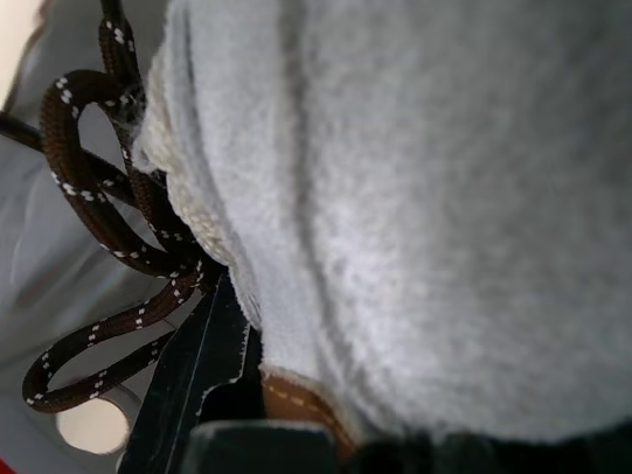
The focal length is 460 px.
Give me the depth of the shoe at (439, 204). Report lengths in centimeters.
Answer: about 6 centimetres
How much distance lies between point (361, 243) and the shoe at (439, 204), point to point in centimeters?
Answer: about 1 centimetre
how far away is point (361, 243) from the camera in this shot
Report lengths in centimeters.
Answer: about 6 centimetres
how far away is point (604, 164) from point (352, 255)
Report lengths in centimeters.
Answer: about 3 centimetres
